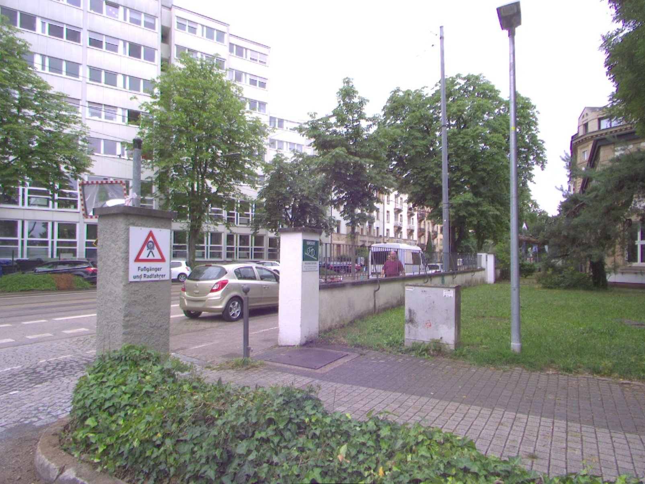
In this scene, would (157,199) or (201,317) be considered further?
(157,199)

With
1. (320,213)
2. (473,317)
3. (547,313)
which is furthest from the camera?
(320,213)

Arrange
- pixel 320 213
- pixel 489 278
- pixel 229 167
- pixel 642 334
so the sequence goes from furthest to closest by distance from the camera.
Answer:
pixel 320 213 > pixel 229 167 > pixel 489 278 > pixel 642 334

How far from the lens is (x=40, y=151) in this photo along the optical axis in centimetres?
1979

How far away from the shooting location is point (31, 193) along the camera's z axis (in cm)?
3066

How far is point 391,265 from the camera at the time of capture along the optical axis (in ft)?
41.6

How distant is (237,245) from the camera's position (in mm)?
44795

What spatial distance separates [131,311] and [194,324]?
6.13 metres

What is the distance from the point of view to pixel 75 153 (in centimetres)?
1982

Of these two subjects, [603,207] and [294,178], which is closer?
[603,207]

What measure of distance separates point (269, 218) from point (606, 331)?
3381 centimetres

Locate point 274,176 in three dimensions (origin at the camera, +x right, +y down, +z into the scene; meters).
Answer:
(-5.07, -6.73, 42.41)

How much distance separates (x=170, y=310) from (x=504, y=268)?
24.6 meters

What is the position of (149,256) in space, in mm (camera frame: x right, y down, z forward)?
(-1745, 139, 4049)

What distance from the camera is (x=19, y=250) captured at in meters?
30.2

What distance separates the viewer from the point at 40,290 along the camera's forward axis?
1906cm

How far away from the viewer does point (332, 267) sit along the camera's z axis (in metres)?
7.63

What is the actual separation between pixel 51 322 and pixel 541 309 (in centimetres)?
1250

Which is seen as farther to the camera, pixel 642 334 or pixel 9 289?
pixel 9 289

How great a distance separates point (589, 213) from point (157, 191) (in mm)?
32114

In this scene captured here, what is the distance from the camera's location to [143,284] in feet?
13.2

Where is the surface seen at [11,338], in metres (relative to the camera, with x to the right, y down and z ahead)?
(-6.29, 1.87, 8.19)

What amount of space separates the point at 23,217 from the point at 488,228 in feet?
142
